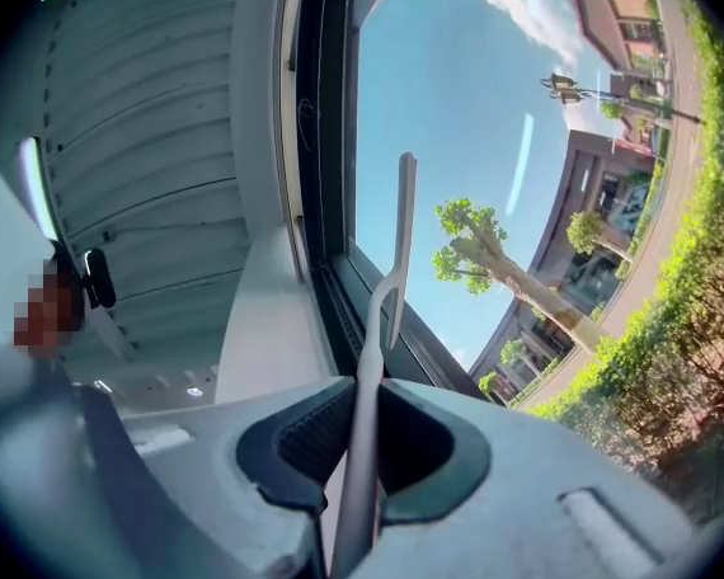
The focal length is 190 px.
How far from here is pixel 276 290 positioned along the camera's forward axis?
0.534 m

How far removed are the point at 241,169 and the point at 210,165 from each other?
11.21 inches

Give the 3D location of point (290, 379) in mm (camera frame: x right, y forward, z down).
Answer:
(-131, 325, 164)

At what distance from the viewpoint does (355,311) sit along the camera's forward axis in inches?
14.48

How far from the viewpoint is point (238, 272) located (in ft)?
4.602

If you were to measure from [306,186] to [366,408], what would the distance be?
444 mm

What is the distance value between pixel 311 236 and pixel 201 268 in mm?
1383

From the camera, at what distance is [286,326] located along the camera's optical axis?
42.6 cm

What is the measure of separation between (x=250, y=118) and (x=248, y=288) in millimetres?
965

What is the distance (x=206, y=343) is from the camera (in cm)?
160.7

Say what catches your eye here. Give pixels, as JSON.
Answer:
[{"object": "blade", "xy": [403, 243]}, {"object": "shaft", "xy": [371, 377]}]

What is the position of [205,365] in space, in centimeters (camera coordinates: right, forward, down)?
(-166.6, 166.5, 81.0)

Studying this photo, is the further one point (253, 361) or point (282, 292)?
point (282, 292)

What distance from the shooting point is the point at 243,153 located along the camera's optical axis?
867mm

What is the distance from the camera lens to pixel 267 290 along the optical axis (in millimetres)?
533

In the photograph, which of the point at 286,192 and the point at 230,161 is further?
the point at 230,161

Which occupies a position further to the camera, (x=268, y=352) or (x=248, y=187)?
(x=248, y=187)

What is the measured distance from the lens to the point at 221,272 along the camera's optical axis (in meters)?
1.347
